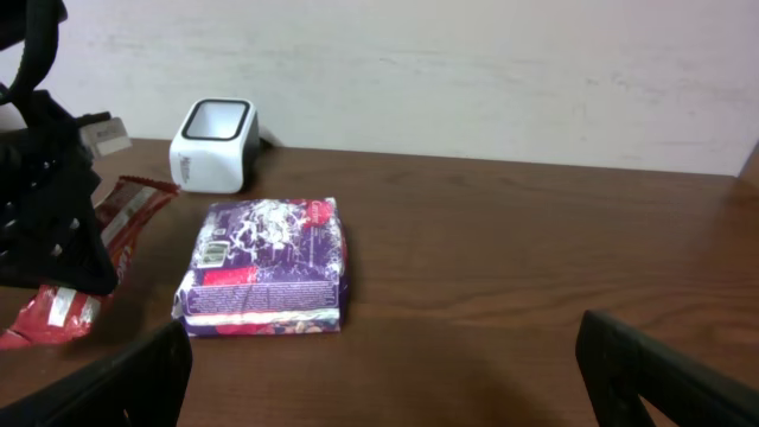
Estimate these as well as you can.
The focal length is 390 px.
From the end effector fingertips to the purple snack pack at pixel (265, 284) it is 19.2 cm.
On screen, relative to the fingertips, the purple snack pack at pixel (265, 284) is higher.
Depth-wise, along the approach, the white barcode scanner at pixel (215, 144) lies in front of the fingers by 37.3 cm.
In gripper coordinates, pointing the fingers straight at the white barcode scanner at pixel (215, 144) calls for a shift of 19.3 cm left and 4.4 cm down.
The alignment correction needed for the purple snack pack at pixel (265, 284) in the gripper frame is 7.9 cm left and 8.7 cm down.
